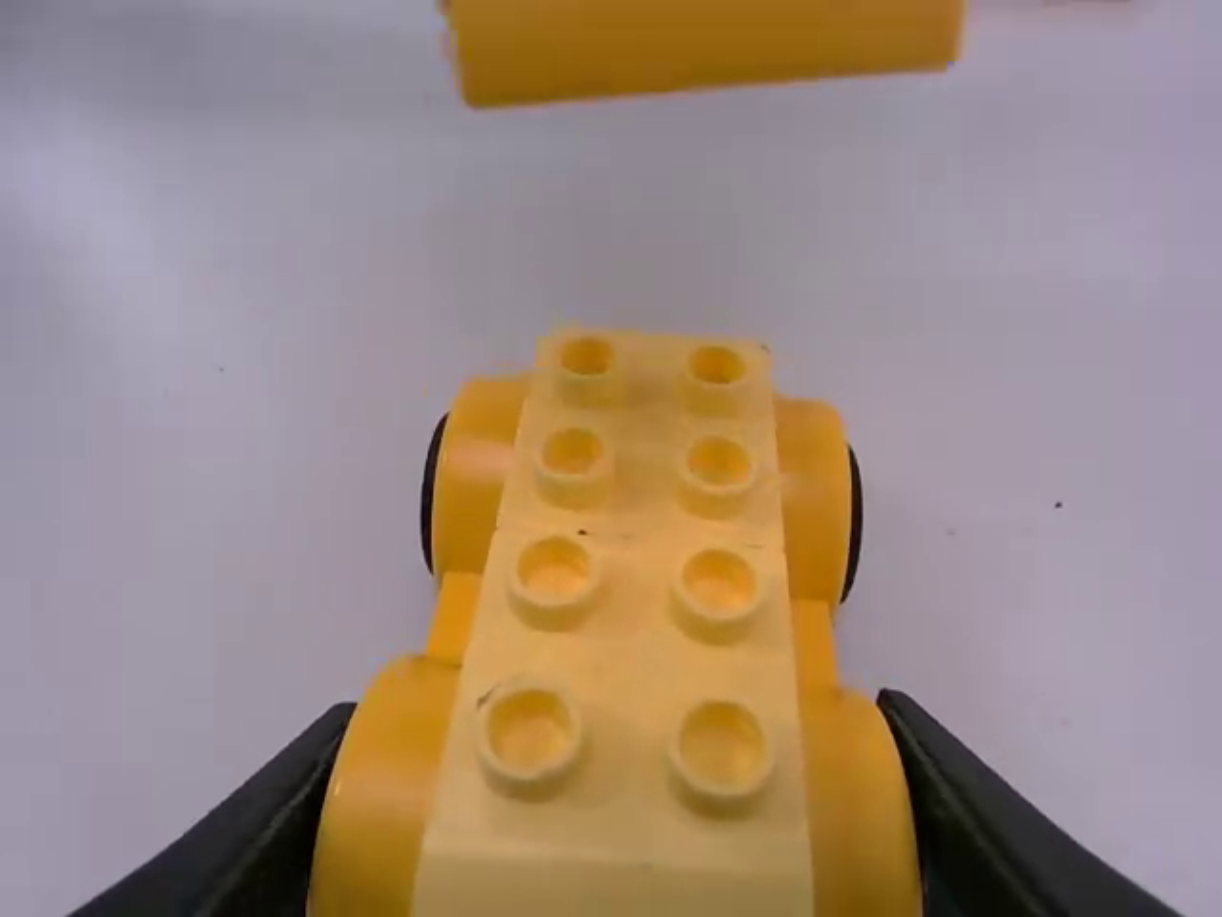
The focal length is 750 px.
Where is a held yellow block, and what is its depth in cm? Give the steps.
Position in the image: (705, 41)
Endpoints: (451, 54), (959, 54)
Span in pixels = 959 - 451 = 508 px
Actual span ~ 3.2 cm
Distance = focal length * actual span / span in pixels = 750 * 3.2 / 508 = 4.7 cm
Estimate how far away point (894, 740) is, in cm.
7.6
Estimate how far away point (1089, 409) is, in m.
0.15
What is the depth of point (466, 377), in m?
0.16
